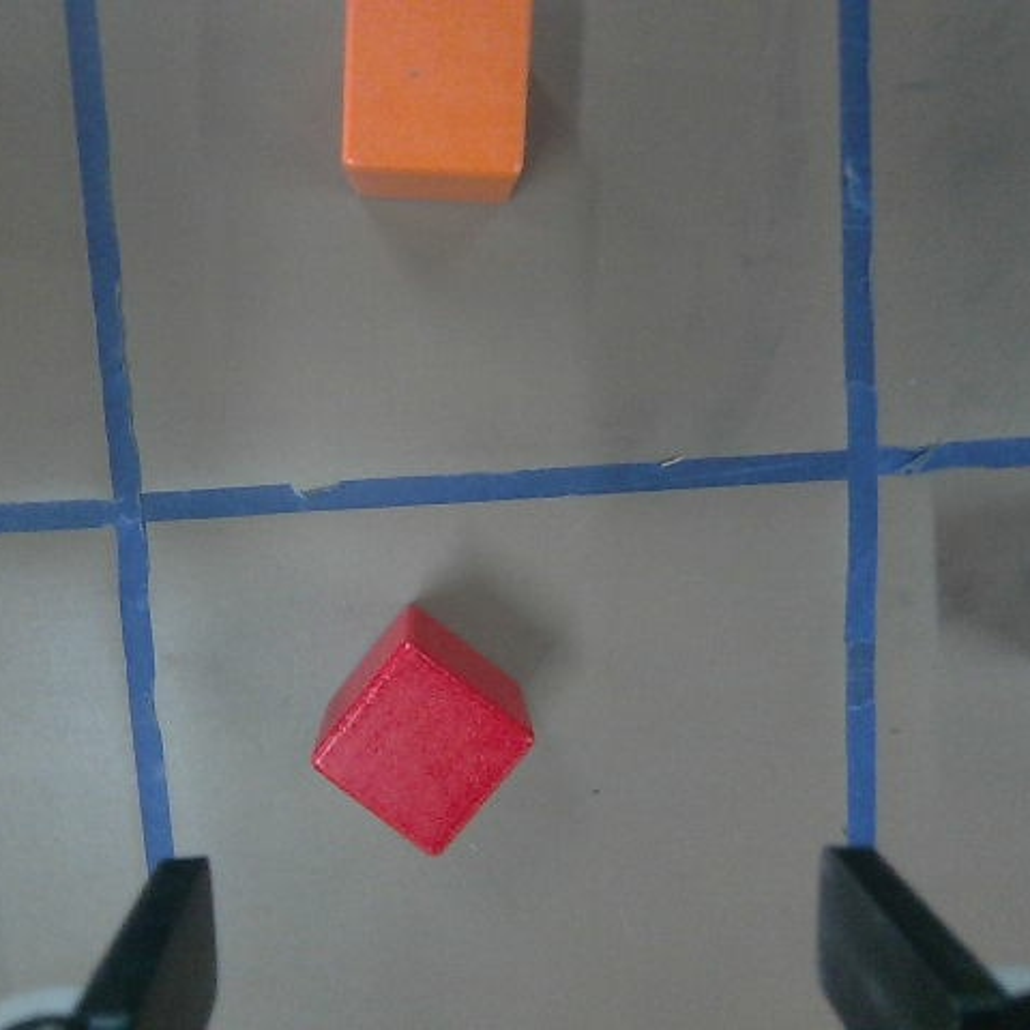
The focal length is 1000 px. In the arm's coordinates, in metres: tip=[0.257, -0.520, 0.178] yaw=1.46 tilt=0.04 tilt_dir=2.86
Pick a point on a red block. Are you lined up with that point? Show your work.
Red block: pixel (423, 734)
Going straight down, the gripper lands at: (474, 673)
Gap right in the picture ≈ -0.015 m
Gap up in the picture ≈ -0.016 m
Picture right, in the arm's axes = (cos(yaw), sin(yaw)) = (cos(1.46), sin(1.46)) = (0.111, 0.994)
Picture up, in the arm's axes = (-sin(yaw), cos(yaw)) = (-0.994, 0.111)
Move = gap right * picture right + gap up * picture up = -0.015 * (0.111, 0.994) + (-0.016) * (-0.994, 0.111) = (0.014, -0.017) m
Target = tip + move = (0.257, -0.520) + (0.014, -0.017) = (0.271, -0.537) m
Length of the move = sqrt(0.014^2 + (-0.017)^2) = 0.022 m
Lined up (within 0.02 m)? 0.022 >= 0.02, so no
